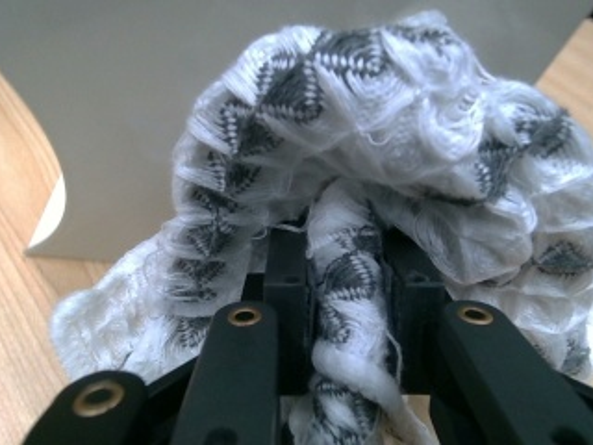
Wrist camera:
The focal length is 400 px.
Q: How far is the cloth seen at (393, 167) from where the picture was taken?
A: Roughly 7.4 centimeters.
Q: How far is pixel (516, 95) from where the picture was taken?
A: Roughly 7.5 centimeters.
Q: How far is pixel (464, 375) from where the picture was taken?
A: Roughly 6.0 centimeters.
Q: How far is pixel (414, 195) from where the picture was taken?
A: Roughly 8.3 centimeters.
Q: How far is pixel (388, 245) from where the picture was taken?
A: Roughly 8.7 centimeters.
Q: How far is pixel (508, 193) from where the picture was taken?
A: Roughly 7.7 centimeters.
